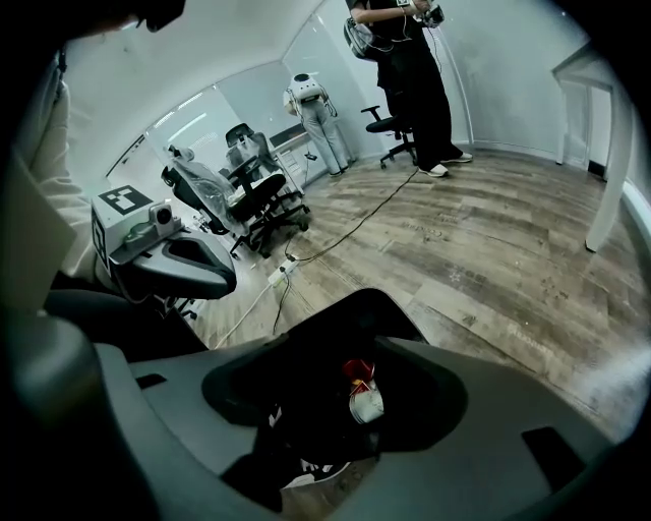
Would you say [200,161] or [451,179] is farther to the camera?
[200,161]

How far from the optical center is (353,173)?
1.738 m

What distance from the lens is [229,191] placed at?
1030 millimetres

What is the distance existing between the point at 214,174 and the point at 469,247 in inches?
65.70

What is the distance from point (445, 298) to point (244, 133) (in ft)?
6.979

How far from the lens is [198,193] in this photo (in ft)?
2.578

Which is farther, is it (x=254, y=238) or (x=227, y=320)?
(x=254, y=238)

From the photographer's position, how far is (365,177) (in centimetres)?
143.6

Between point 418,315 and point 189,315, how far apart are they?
1888 millimetres

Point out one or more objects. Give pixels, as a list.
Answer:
- paper cup (363, 396)

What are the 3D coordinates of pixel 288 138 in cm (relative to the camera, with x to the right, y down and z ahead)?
(-63.7, -191.9, 198.1)

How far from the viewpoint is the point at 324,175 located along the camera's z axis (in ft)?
7.913

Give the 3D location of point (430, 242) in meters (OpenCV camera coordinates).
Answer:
(0.412, -0.078, 0.556)

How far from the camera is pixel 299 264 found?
88.1 centimetres

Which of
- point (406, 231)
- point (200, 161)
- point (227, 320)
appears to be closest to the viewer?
point (406, 231)

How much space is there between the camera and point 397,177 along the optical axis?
1.116 meters

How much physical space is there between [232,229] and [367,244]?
0.975 m

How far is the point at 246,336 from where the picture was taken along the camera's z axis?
68.1cm
